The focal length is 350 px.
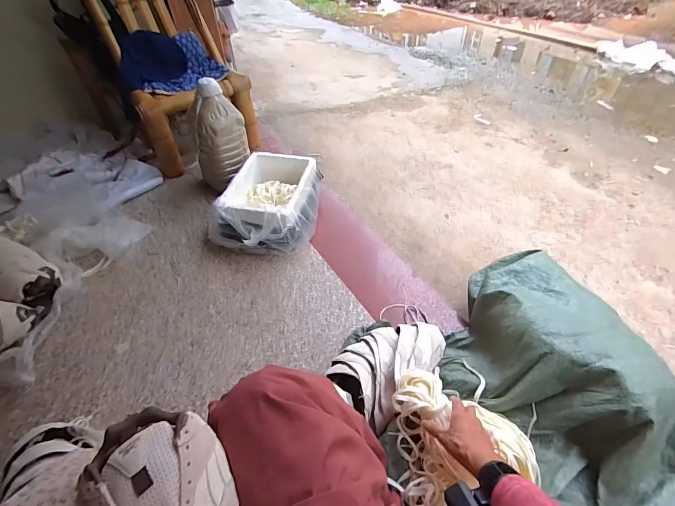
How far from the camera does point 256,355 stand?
908 mm

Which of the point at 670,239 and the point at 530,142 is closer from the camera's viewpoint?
the point at 670,239

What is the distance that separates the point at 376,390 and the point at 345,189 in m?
0.90

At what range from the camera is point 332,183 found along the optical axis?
1.46m

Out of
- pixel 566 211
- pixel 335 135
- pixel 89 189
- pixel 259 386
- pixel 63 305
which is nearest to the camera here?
pixel 259 386

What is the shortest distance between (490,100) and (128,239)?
234.1cm

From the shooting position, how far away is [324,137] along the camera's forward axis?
1.76 metres

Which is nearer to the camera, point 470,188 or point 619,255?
point 619,255

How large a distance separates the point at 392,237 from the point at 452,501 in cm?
88.3

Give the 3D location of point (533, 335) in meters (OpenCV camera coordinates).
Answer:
(0.380, 0.160, 0.678)

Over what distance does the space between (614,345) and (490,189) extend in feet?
3.37

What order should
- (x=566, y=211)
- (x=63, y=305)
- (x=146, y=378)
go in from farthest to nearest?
(x=566, y=211) → (x=63, y=305) → (x=146, y=378)

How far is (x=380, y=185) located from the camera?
59.29 inches

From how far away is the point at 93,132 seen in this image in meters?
1.64

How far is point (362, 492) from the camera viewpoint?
0.38 m

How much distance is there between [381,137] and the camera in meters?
1.85

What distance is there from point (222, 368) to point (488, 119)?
2082mm

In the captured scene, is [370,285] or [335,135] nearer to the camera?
[370,285]

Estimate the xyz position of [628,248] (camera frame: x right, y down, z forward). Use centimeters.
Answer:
(111.5, -1.6, 133.7)

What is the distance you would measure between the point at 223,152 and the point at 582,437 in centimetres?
125.0

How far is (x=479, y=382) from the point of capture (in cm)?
73.0

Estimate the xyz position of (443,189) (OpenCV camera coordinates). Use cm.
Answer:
(46.1, -27.7, 152.1)

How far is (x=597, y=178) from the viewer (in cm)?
170.7
